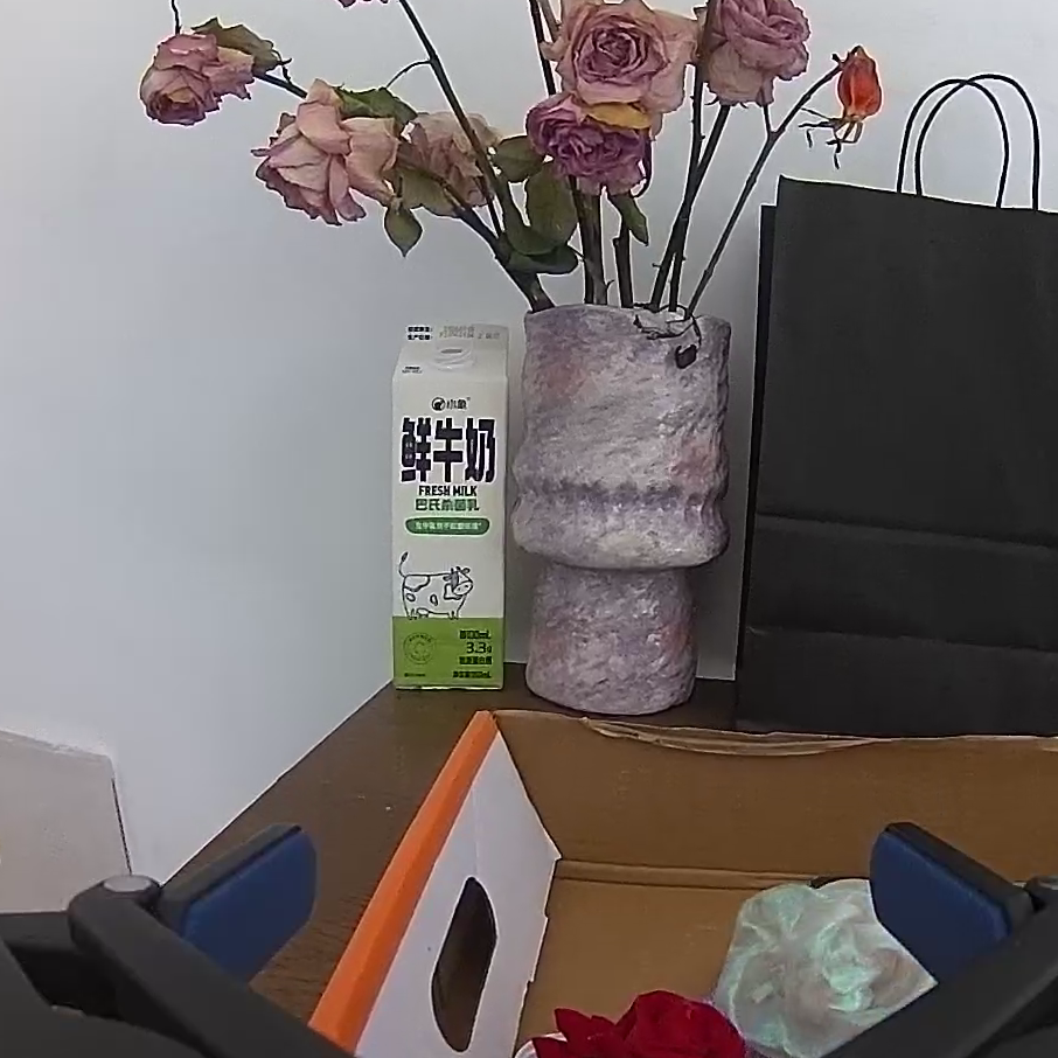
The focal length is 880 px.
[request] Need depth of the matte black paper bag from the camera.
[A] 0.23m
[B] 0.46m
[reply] B
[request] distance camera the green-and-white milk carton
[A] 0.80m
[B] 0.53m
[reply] B
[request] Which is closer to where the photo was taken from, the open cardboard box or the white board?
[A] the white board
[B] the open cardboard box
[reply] B
